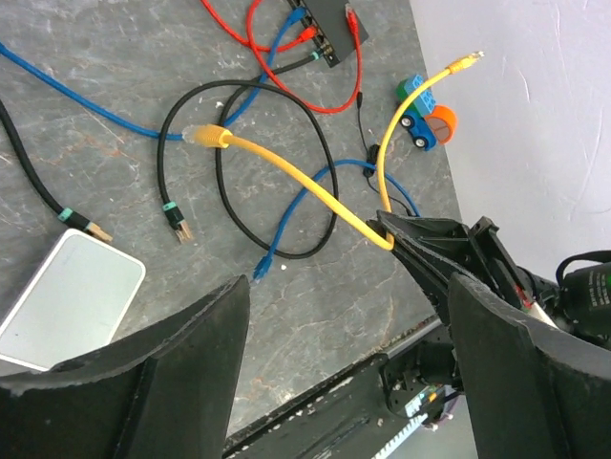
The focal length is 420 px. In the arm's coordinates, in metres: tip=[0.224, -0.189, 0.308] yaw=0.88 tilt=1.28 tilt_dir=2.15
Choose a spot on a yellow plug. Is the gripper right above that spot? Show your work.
Yellow plug: pixel (209, 136)
Spot straight below the gripper: (109, 319)
Error right in the picture ≈ 0.008 m
Error up in the picture ≈ 0.118 m
Picture right, in the arm's axes = (cos(yaw), sin(yaw)) = (cos(0.88), sin(0.88)) = (0.637, 0.771)
Picture up, in the arm's axes = (-sin(yaw), cos(yaw)) = (-0.771, 0.637)
Move = error right × picture right + error up × picture up = 0.008 × (0.637, 0.771) + 0.118 × (-0.771, 0.637) = (-0.086, 0.081) m
Target = tip + move = (0.224, -0.189) + (-0.086, 0.081) = (0.138, -0.108) m
Distance to move = √((-0.086)² + 0.081²) = 0.118 m
Lined up (within 0.02 m)? 0.118 ≥ 0.02, so no
